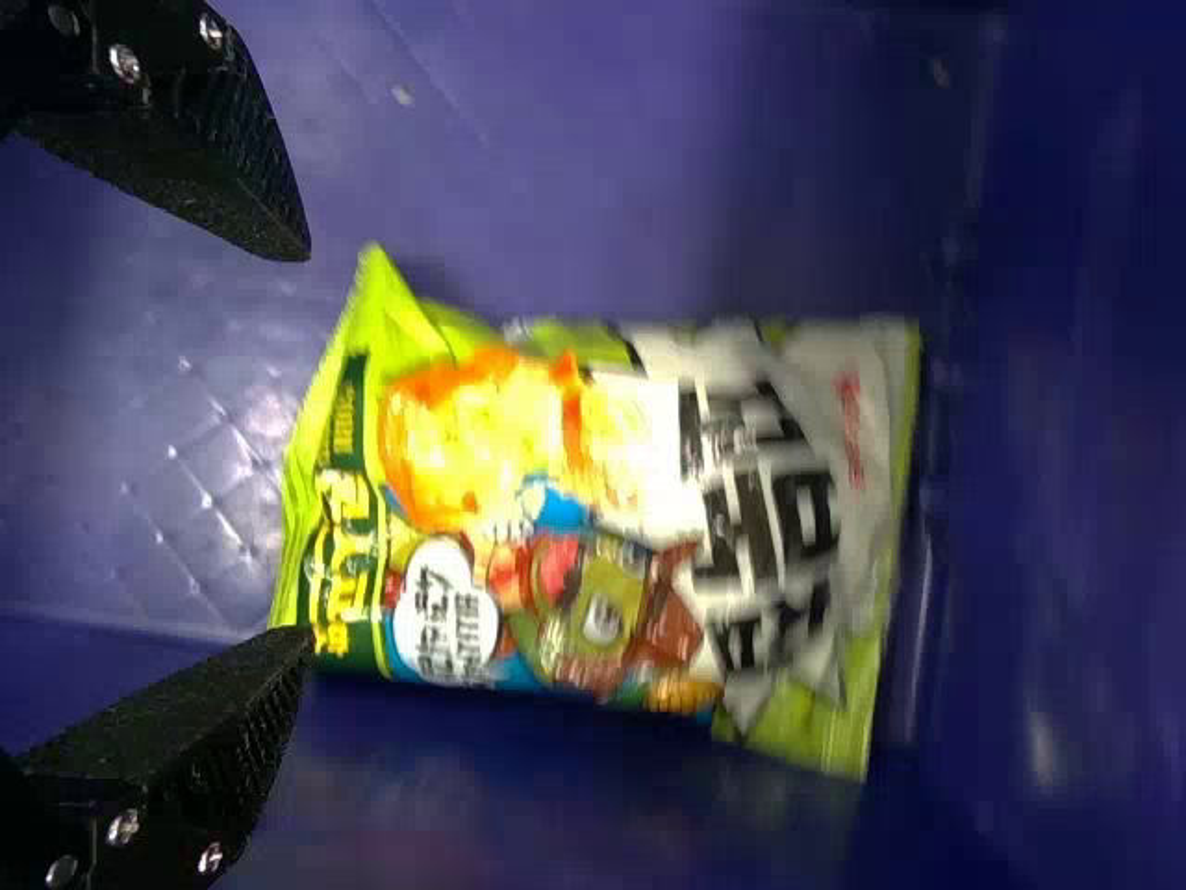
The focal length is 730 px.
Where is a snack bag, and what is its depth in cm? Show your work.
Location: (612, 536)
Edges: (284, 464), (897, 552)
Apparent size = √((897 − 284)² + (552 − 464)²) = 619 px
Physical size ≈ 23.4 cm
Distance from the camera = focal length × physical size ÷ apparent size = 730 × 23.4 ÷ 619 = 27.6 cm
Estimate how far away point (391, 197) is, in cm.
31.1
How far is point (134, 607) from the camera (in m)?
0.310
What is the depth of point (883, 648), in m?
0.278
